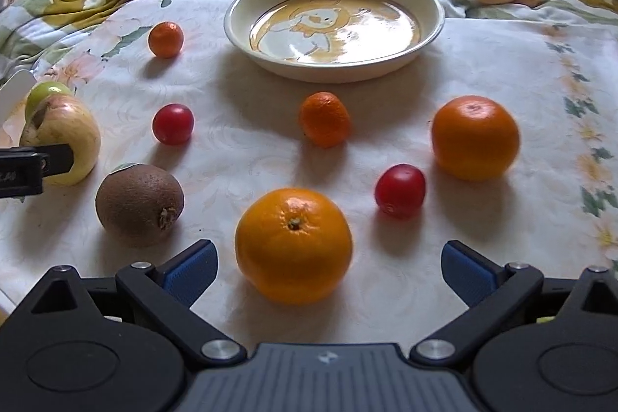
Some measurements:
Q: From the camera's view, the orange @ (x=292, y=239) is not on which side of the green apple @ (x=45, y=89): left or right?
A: left
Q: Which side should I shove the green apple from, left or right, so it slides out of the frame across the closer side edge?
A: right
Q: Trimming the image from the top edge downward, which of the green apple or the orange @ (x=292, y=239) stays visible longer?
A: the orange
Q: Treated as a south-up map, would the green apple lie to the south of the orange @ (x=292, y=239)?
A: yes
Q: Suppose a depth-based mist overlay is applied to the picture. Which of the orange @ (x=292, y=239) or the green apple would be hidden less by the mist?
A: the orange
